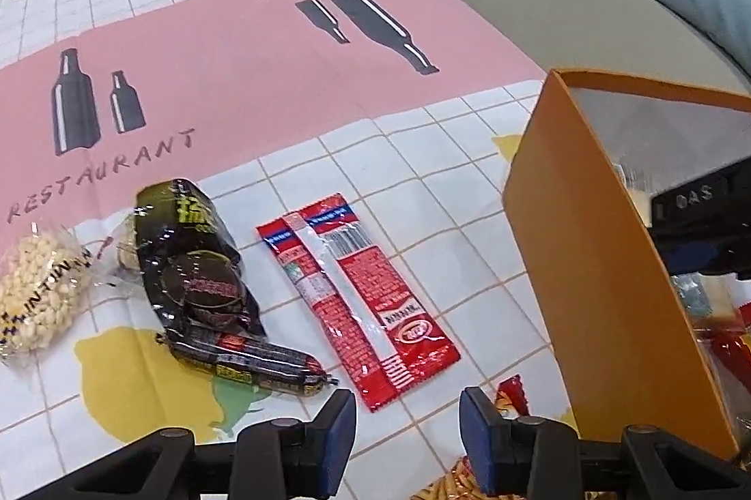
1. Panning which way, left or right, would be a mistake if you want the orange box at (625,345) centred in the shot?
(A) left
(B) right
A
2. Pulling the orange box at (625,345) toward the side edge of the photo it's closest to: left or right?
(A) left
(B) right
B
